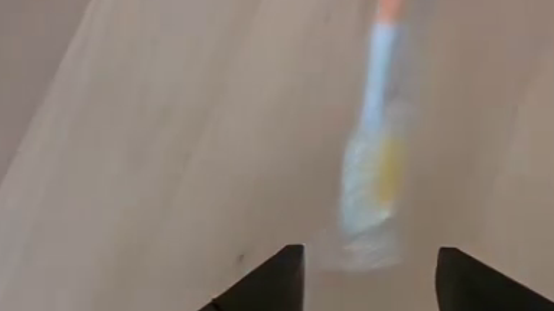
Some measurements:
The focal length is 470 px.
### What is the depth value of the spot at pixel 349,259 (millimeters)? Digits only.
144

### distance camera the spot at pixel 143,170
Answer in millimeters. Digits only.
147

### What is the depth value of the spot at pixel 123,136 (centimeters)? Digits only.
15

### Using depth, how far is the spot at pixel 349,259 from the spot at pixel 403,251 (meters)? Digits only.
0.02

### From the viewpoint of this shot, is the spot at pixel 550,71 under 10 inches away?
Yep

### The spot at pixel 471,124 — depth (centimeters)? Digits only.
15

